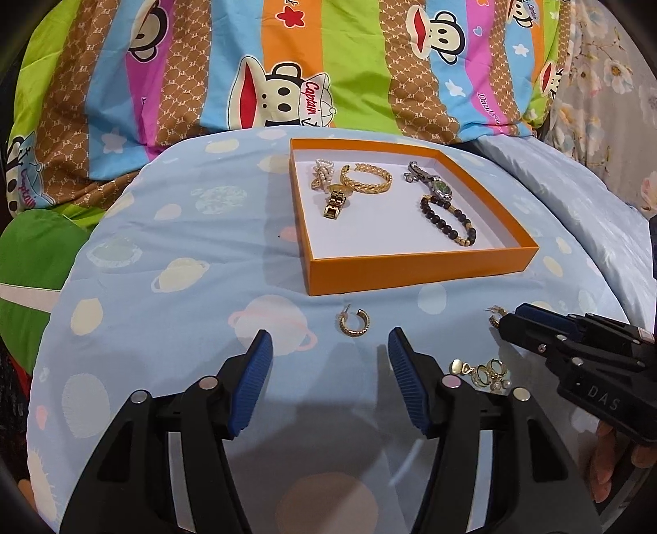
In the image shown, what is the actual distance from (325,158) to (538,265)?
0.919 ft

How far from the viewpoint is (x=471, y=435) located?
0.159ft

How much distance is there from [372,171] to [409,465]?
286 millimetres

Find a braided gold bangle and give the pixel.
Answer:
(366, 179)

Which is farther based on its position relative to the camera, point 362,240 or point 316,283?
point 362,240

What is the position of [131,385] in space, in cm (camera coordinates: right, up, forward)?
(-11.3, -6.8, 9.9)

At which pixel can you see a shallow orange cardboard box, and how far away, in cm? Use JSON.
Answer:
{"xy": [419, 267], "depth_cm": 15.3}

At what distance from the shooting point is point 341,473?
0.089m

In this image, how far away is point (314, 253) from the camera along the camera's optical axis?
18.3 cm

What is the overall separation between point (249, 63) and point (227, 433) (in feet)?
1.732

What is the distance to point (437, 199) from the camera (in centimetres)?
25.0

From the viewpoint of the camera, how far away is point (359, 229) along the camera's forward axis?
208 millimetres

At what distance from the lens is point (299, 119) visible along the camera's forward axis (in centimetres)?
41.5

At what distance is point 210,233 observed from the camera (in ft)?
0.620

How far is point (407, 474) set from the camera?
3.47 inches

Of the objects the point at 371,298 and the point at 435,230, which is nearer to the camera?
the point at 371,298

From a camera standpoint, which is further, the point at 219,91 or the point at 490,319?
the point at 219,91

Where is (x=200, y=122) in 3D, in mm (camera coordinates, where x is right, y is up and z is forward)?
(-244, 276, 378)

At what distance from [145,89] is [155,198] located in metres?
0.398
